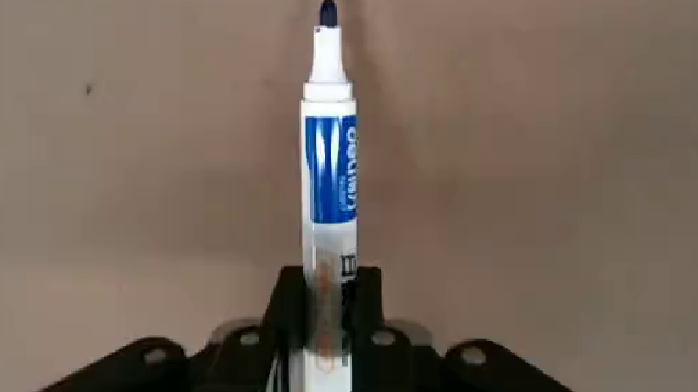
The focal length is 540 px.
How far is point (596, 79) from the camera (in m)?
0.156
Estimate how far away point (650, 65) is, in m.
0.154
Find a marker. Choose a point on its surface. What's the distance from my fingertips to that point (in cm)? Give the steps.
Where the fingertips would meet: pixel (332, 295), depth ≈ 15.6 cm
Marker: pixel (328, 135), depth ≈ 13.4 cm
Forward = object depth − fingertip depth = 13.4 − 15.6 = -2.2 cm
Right of the fingertips ≈ 0.0 cm
Down from the fingertips ≈ -4.7 cm
Distance = √(forward² + right² + down²) = √((-2.2)² + 0.0² + (-4.7)²) = 5.2 cm
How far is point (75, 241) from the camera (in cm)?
19.8
